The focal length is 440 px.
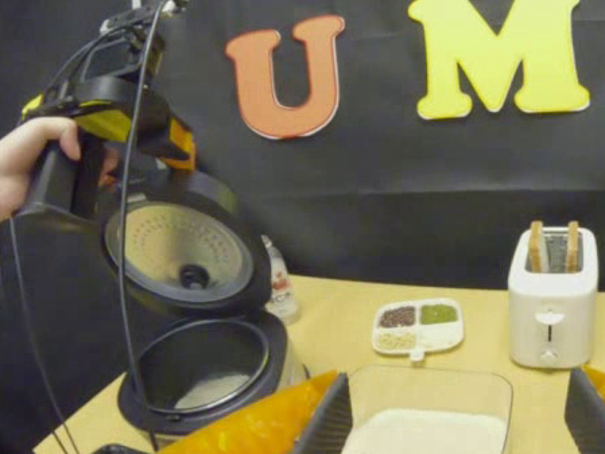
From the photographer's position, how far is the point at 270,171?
108.4 centimetres

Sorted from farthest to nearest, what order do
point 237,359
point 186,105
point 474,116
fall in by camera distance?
point 186,105, point 474,116, point 237,359

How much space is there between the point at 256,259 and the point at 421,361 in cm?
32.8

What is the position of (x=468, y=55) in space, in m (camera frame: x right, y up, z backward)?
(0.317, 0.402, -0.781)

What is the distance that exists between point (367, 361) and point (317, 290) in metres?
0.317

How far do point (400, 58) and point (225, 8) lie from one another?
1.652ft

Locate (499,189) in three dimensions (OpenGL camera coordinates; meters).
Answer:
(0.400, 0.088, -0.822)

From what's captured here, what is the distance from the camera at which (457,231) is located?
0.900m

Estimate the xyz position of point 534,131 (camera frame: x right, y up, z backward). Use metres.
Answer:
(0.450, 0.220, -0.753)

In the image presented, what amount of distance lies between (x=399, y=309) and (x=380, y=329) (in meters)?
0.072

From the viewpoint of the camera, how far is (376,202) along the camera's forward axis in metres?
0.976

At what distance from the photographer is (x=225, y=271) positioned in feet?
2.003

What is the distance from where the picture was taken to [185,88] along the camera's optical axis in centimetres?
111.1

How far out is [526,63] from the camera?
72.3cm

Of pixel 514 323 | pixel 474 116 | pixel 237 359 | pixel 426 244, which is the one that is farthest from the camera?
pixel 426 244

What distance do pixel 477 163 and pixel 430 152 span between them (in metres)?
0.105

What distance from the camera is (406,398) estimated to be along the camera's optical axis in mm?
566

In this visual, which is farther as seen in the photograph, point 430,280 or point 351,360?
point 430,280

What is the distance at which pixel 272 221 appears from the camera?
3.666ft

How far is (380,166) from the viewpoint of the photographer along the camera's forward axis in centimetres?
94.6

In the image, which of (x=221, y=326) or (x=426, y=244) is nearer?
(x=221, y=326)

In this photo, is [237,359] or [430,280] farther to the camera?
[430,280]

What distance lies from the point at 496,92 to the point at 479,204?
0.271 metres
